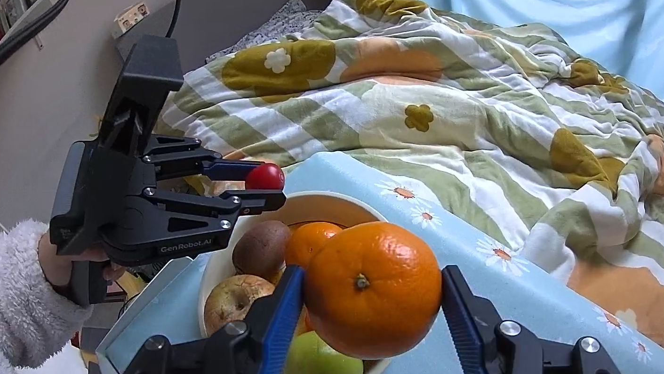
**If the robot shifts sideways to the camera's right, does it go away from or toward the cloth at pixel (546,150)?
1: toward
2: away from**
1

**For someone behind the camera facing the same way, is the cloth at pixel (546,150) on their left-hand side?
1: no
2: yes**
1

